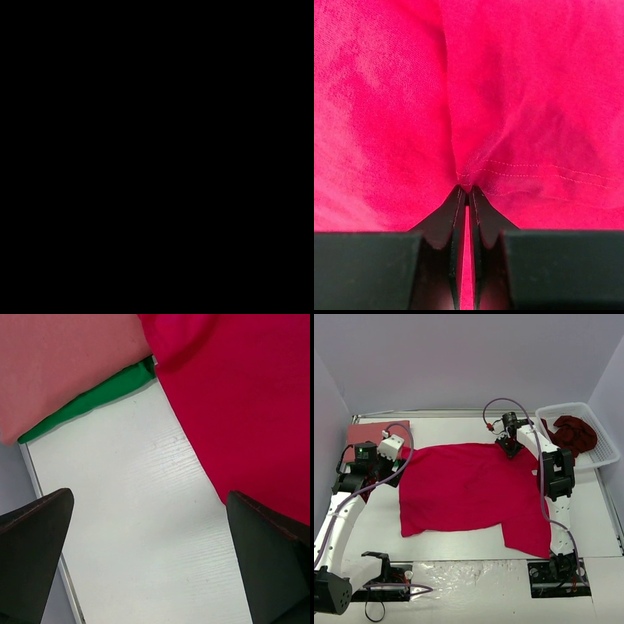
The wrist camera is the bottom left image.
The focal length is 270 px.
Which is nearer to the fingertips of the gripper, the folded salmon shirt seen at (46, 358) or the crimson cloth seen at (284, 398)?
The crimson cloth
Along the line the hand is pointing, how far ahead of the fingertips does the green cloth seen at (100, 396) lie? No need to be exact.
Approx. 21 centimeters
